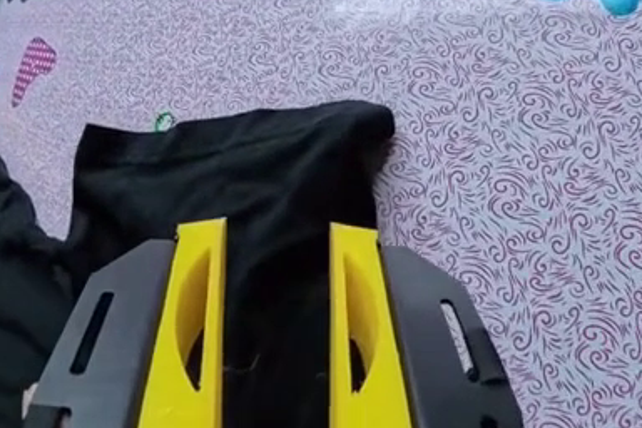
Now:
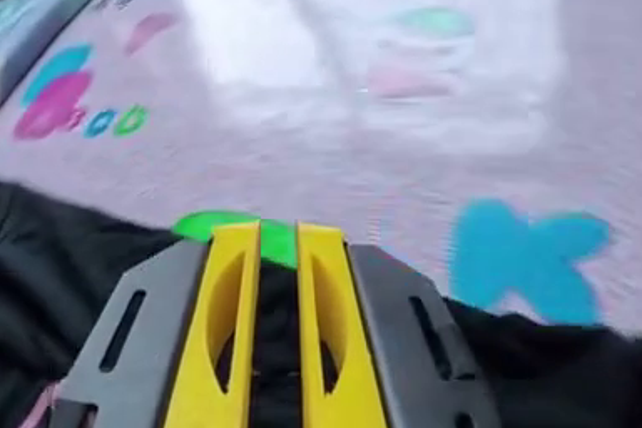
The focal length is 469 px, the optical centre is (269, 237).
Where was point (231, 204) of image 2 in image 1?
hidden
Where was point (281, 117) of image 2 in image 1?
hidden
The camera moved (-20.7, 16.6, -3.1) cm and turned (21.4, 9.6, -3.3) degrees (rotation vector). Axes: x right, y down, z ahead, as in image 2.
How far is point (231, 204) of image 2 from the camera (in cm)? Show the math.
Match in image 1: hidden, so can't triangulate
Estimated depth ≈ 35.9 cm
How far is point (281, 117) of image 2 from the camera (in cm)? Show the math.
Match in image 1: hidden, so can't triangulate
Estimated depth ≈ 38.9 cm
